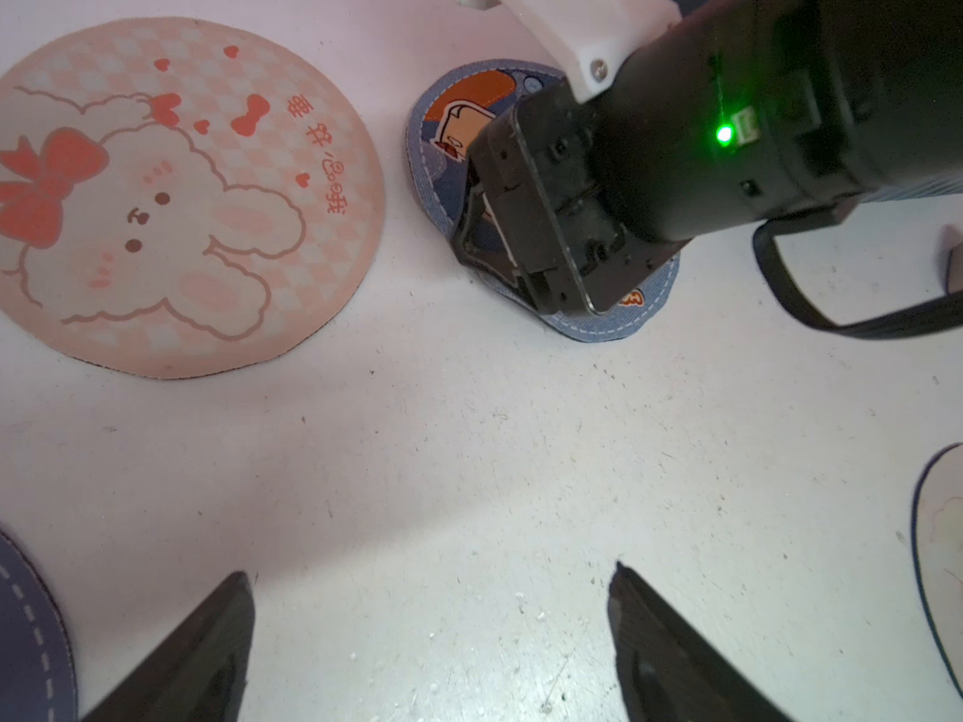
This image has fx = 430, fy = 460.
From the wrist cam's point of view, where is the blue coaster at 477,90 relative to the gripper's aim, horizontally and vertically, in centimeters? Round it. Spell it out. Answer: Right three centimetres, then up ten centimetres
How far ahead of your fingertips is the blue coaster at 477,90, counting only the way the gripper faces, in centimeters? Round it. Spell it out. Answer: Twenty-four centimetres
